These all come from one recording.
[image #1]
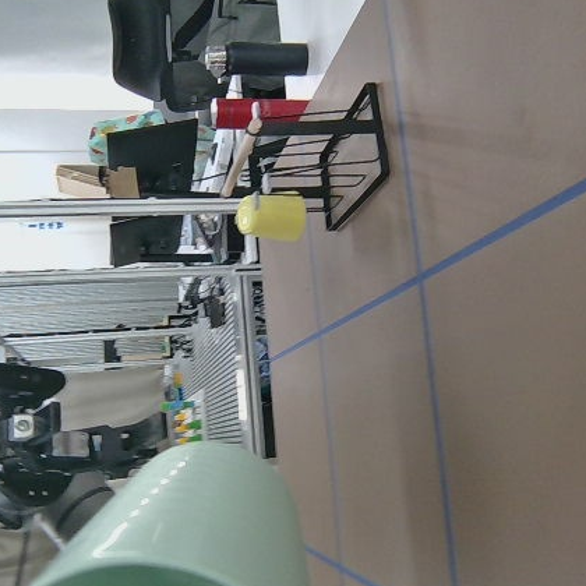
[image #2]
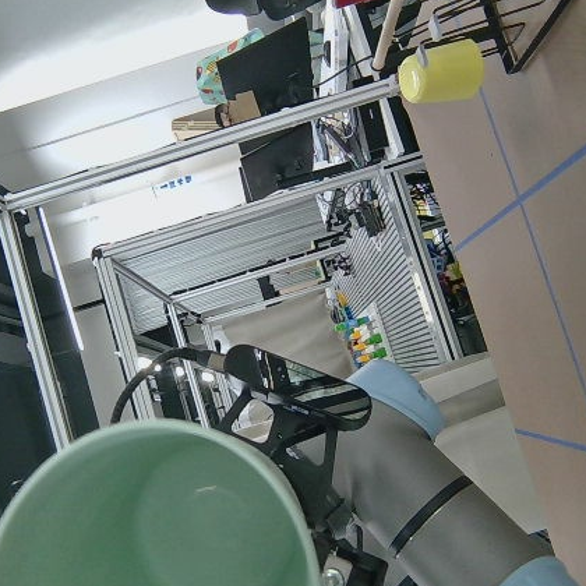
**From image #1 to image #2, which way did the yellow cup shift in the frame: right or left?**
Right

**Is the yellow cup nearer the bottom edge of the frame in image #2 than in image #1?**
No

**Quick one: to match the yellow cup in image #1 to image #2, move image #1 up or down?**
Up

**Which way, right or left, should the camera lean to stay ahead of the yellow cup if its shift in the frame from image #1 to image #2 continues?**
Right

